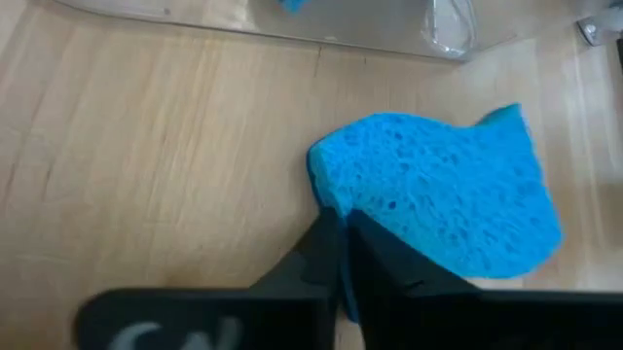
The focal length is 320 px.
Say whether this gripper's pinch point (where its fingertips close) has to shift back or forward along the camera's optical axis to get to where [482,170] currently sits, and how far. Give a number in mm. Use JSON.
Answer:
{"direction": "forward", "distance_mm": 29}

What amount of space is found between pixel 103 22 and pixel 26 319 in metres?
0.072

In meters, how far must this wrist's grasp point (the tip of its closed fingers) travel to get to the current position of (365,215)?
0.014

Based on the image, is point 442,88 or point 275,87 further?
point 442,88

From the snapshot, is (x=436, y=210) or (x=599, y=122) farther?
(x=599, y=122)

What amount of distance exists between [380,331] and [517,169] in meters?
0.114

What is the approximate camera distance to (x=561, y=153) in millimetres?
236

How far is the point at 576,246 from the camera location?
221mm

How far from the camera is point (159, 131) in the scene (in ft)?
0.279

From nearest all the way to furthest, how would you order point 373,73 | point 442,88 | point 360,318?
point 360,318 < point 373,73 < point 442,88

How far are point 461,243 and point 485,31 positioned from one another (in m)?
0.154

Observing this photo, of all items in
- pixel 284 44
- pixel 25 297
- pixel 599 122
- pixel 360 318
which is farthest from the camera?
pixel 599 122

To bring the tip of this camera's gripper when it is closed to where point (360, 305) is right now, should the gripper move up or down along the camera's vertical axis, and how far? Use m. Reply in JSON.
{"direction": "down", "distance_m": 0.020}

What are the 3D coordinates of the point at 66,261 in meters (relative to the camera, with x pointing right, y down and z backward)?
(-0.054, 0.019, -0.069)

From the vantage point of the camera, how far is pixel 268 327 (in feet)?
0.112

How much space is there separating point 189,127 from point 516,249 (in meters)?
0.137

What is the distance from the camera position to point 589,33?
12.61 inches

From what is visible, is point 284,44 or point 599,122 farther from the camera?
point 599,122

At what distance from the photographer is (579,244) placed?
0.736ft

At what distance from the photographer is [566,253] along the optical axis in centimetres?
21.0

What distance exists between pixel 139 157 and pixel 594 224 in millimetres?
318

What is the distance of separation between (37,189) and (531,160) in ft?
0.608

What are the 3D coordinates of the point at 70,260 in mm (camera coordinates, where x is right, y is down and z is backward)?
(-54, 19, -70)

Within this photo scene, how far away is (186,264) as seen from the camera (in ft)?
0.272

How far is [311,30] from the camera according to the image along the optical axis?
121 millimetres

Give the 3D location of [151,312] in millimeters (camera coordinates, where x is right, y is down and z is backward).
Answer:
(-17, 15, -33)

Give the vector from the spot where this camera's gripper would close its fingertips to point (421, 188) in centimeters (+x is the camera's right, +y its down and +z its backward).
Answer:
(3.2, -1.3, -1.2)
